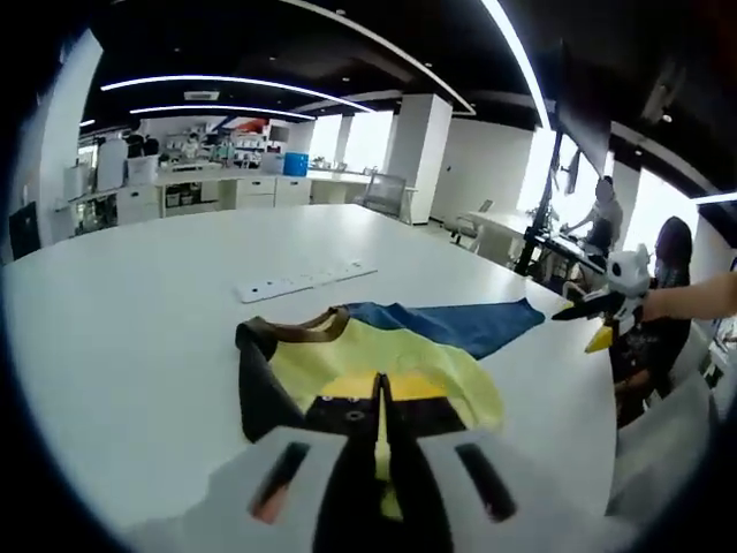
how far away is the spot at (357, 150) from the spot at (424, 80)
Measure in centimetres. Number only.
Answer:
283.1
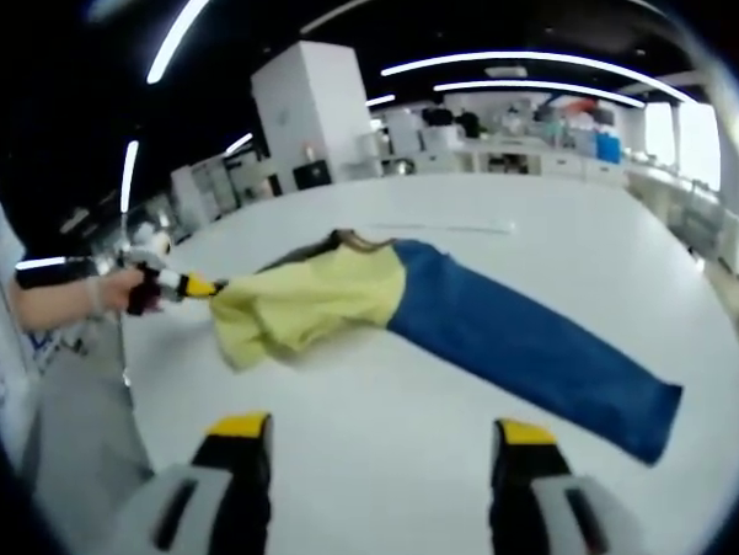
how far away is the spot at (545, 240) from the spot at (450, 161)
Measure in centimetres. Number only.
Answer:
209.0
